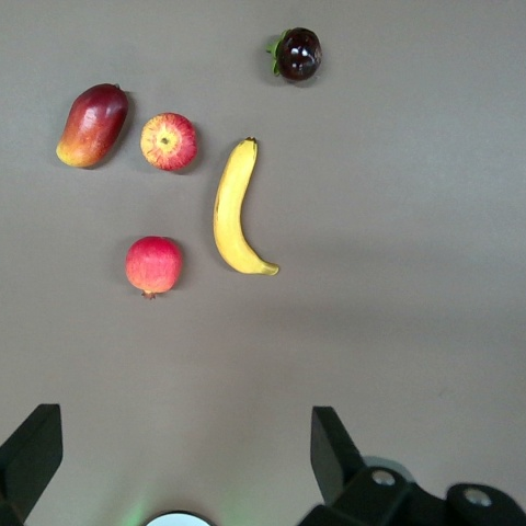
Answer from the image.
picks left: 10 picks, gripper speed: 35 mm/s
[request] Tell me how wide the apple at (168, 141) is. I need it in meters. No need to be exact.
[reply] 0.07
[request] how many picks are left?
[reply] There are 10 picks left.
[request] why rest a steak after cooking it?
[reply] Resting helps it hold on to its juices when you cut it.
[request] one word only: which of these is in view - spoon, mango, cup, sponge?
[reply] Mango
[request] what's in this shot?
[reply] Five pieces of fruit or fruit look-alikes, including a banana, are spread out on a plain grey surface, with black gripper parts along the bottom edge.
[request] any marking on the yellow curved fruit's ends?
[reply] Yes, the tip at its upper end is dark.
